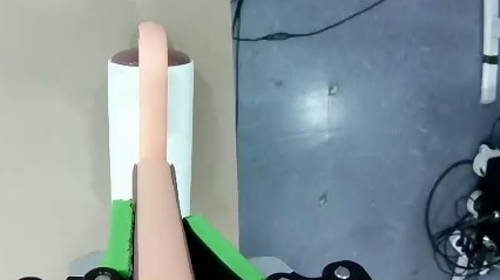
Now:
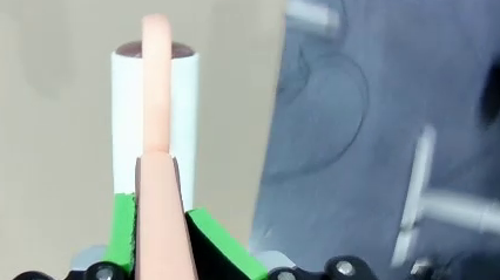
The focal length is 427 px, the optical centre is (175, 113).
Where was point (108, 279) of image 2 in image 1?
on the gripper
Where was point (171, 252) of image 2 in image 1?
moved
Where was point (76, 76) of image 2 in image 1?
out of view
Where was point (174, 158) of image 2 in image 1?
moved
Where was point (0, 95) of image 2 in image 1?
out of view
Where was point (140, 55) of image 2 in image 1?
moved
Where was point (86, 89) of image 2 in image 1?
out of view
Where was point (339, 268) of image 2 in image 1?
on the gripper
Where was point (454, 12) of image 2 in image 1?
out of view
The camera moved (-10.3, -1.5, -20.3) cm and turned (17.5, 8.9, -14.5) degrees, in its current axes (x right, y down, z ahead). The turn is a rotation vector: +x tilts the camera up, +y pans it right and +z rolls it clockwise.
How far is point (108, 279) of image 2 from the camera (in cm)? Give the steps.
Match in image 1: it moves with the camera, so can't triangulate
Depth ~ 10.1 cm
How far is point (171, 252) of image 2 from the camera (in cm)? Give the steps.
Match in image 1: it moved, so can't triangulate
Depth ~ 11.5 cm
